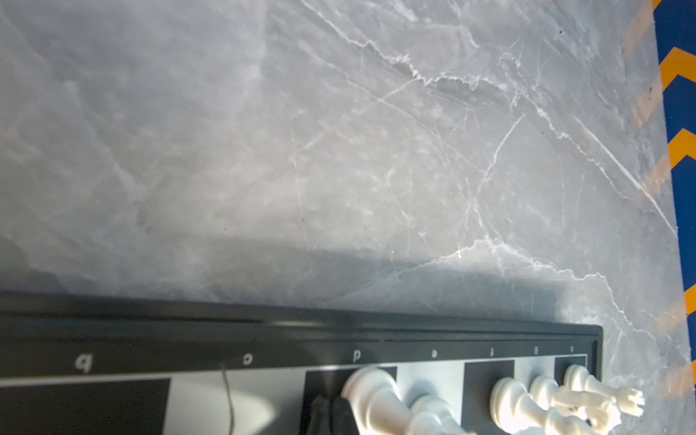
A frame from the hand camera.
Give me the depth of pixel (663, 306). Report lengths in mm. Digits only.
326

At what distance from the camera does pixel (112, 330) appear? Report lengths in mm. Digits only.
70

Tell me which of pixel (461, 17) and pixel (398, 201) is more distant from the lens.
pixel (461, 17)

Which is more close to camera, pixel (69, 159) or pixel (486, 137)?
pixel (69, 159)

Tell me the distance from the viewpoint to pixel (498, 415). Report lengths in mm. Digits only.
136

